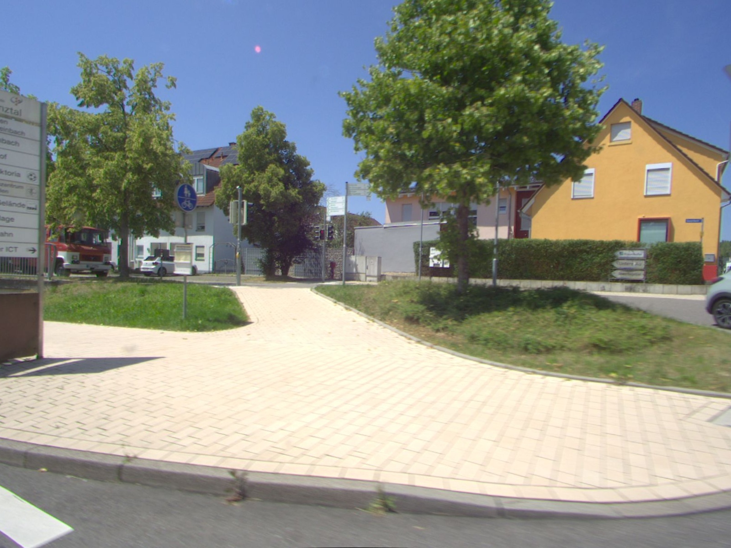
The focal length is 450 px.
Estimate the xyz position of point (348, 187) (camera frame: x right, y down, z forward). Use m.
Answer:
(-0.56, -2.78, 15.05)

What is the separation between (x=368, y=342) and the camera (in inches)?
320

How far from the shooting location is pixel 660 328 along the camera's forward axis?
746 centimetres

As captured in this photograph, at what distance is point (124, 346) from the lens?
740 cm

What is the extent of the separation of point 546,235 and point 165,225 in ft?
89.9

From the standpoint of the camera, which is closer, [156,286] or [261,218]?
[156,286]

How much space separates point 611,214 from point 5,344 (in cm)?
2667

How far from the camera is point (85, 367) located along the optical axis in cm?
597

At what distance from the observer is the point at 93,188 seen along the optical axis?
55.2ft

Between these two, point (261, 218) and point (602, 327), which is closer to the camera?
point (602, 327)

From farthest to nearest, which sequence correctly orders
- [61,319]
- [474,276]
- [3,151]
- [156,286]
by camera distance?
1. [156,286]
2. [61,319]
3. [474,276]
4. [3,151]

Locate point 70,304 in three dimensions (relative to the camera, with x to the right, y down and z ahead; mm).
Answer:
(-8643, 870, 12901)

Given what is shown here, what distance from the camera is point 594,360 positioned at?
20.7 feet

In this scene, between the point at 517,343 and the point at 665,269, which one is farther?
the point at 665,269

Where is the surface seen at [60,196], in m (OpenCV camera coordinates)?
(-11.10, -2.72, 16.07)

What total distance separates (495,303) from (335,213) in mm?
7265

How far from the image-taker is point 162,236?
39972mm

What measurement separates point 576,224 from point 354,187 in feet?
53.8

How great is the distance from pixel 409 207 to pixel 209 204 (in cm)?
1629

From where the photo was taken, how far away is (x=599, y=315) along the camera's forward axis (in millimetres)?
7971

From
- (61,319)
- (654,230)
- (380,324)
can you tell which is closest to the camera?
(380,324)

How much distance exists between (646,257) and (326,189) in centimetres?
1698

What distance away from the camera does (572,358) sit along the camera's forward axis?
650 centimetres
